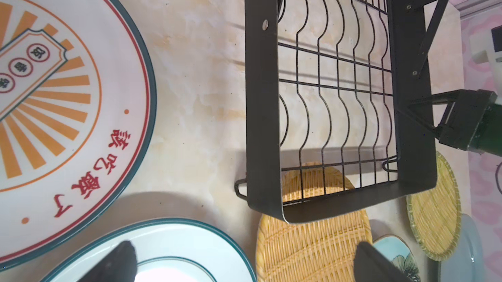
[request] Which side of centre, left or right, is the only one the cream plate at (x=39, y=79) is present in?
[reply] left
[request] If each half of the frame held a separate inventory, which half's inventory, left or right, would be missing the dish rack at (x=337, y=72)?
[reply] left
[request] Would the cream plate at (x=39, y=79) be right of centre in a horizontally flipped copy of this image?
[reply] yes
